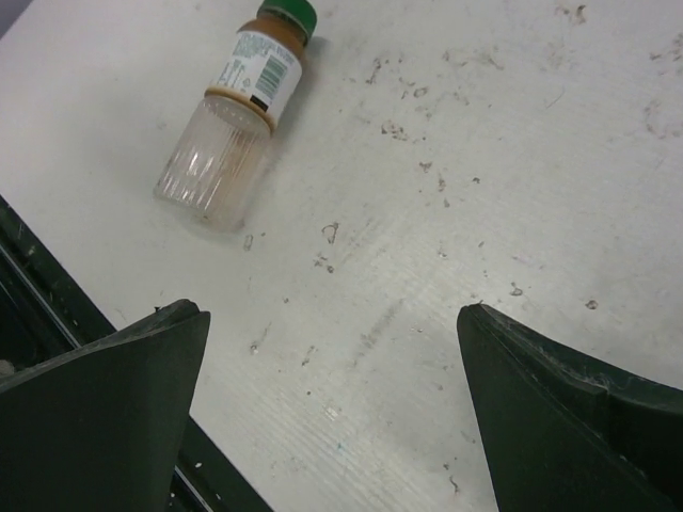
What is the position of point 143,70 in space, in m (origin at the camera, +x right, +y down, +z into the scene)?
(-0.176, -0.164, 0.408)

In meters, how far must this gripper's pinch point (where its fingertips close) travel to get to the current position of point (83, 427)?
0.082

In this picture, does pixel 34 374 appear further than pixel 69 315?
No

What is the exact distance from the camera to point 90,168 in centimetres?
39.2

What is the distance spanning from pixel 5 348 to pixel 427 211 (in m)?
0.329

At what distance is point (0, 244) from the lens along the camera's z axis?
40.5 cm

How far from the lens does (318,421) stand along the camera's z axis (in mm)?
265

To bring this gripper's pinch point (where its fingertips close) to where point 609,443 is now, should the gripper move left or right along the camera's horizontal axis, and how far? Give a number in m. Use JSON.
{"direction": "right", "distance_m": 0.043}

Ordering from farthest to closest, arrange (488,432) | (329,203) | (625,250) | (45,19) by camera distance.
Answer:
1. (45,19)
2. (329,203)
3. (625,250)
4. (488,432)

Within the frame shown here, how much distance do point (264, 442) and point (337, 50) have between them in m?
0.275

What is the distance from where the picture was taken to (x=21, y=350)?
0.342 meters

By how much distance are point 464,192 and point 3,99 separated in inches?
18.65

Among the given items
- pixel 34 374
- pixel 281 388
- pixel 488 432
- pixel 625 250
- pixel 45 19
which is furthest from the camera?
pixel 45 19

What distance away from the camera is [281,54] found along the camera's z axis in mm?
305

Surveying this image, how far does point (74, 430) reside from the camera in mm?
76

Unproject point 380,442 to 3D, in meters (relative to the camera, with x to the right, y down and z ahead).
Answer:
(0.021, 0.101, 0.250)

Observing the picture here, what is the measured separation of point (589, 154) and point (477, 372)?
188mm

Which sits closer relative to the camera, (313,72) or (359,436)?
(359,436)

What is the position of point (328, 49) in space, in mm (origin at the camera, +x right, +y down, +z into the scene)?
(-10, -155, 346)

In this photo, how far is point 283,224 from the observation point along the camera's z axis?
31.2 centimetres

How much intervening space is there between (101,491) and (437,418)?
0.190 metres

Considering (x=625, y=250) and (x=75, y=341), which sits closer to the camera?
(x=625, y=250)

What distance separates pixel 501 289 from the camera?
254mm

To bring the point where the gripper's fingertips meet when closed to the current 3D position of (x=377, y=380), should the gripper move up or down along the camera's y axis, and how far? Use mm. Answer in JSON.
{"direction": "down", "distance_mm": 52}

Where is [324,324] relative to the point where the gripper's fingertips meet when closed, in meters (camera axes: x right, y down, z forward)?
(-0.007, 0.024, 0.132)

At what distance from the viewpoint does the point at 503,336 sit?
112mm

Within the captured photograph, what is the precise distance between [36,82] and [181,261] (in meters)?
0.289
